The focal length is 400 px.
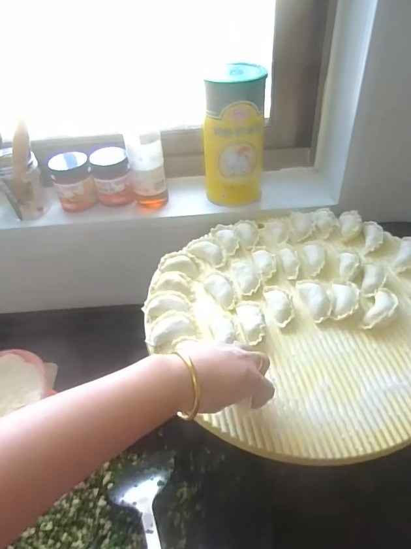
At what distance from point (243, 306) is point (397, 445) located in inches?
8.88

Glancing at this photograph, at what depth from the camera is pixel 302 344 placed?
48.1cm

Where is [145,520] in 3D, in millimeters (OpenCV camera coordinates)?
(-70, 289, 466)

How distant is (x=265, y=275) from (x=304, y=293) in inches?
2.52

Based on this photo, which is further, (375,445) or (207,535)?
(207,535)

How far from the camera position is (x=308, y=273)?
1.847 ft

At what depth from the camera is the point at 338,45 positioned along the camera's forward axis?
0.631 m

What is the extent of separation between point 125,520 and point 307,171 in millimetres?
656

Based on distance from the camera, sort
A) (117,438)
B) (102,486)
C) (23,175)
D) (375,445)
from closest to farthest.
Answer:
(117,438)
(375,445)
(102,486)
(23,175)

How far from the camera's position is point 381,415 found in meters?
0.412

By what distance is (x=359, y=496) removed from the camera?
1.821 ft

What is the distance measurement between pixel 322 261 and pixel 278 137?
0.304 metres

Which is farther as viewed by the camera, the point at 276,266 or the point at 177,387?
the point at 276,266

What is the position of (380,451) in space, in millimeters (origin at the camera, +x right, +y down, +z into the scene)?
(171, 172, 387)

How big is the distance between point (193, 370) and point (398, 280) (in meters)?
0.347

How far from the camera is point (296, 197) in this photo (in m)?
0.815

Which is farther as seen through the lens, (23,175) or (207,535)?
(23,175)

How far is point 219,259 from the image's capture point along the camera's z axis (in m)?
0.592

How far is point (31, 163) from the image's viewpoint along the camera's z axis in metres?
0.663

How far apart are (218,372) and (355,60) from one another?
19.29 inches

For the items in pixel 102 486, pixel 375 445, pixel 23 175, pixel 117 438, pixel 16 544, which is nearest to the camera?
pixel 117 438

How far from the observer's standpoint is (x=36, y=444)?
0.827 ft

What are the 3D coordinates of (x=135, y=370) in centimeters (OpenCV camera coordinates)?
(-5.5, 7.5, 31.0)
